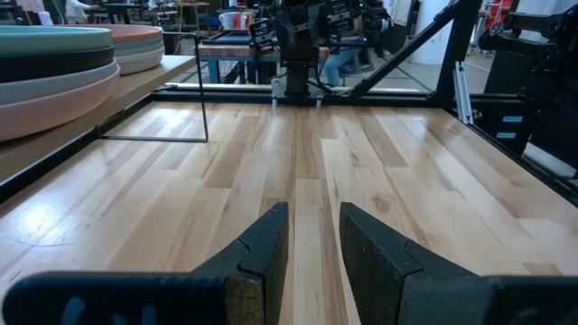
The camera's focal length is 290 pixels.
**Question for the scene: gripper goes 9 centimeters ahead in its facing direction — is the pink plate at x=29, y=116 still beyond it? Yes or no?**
no

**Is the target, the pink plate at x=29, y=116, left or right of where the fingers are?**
Left for the pink plate at x=29, y=116.

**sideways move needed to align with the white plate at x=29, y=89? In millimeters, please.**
About 152 millimeters left, I think.

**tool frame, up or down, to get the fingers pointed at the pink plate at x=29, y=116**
It's up in the gripper's frame.

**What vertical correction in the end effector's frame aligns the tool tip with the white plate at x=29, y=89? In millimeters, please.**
The gripper should go 40 millimeters up.

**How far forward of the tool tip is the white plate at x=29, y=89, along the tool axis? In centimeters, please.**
6.4 centimeters more.

